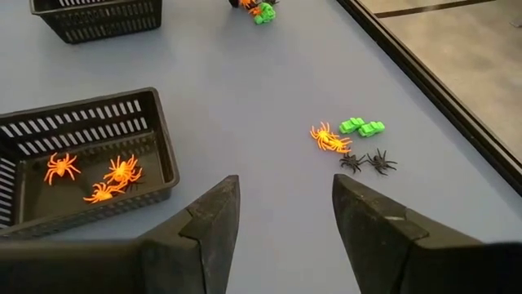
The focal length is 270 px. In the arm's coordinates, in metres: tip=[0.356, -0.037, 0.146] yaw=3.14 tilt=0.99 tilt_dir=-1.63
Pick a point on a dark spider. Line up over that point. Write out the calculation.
Dark spider: pixel (379, 162)
Going straight down, the gripper lands at: (258, 270)
Gap right in the image ≈ 0.140 m
Gap up in the image ≈ 0.116 m
Image right, in the arm's axes = (cos(yaw), sin(yaw)) = (cos(3.14), sin(3.14)) = (-1.000, 0.002)
Image up, in the arm's axes = (-sin(yaw), cos(yaw)) = (-0.002, -1.000)
Move = gap right × image right + gap up × image up = 0.140 × (-1.000, 0.002) + 0.116 × (-0.002, -1.000) = (-0.140, -0.116) m
New position = tip + move = (0.356, -0.037) + (-0.140, -0.116) = (0.216, -0.153) m
Length of the move = √((-0.140)² + (-0.116)²) = 0.182 m
Already lined up (within 0.02 m)? 0.182 ≥ 0.02, so no
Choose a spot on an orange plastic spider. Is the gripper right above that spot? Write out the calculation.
Orange plastic spider: pixel (60, 166)
Going straight down, the gripper lands at: (258, 270)
Gap right in the image ≈ -0.193 m
Gap up in the image ≈ 0.086 m
Image right, in the arm's axes = (cos(yaw), sin(yaw)) = (cos(3.14), sin(3.14)) = (-1.000, 0.002)
Image up, in the arm's axes = (-sin(yaw), cos(yaw)) = (-0.002, -1.000)
Move = gap right × image right + gap up × image up = -0.193 × (-1.000, 0.002) + 0.086 × (-0.002, -1.000) = (0.193, -0.086) m
New position = tip + move = (0.356, -0.037) + (0.193, -0.086) = (0.549, -0.123) m
Length of the move = √(0.193² + (-0.086)²) = 0.211 m
Lined up (within 0.02 m)? 0.211 ≥ 0.02, so no
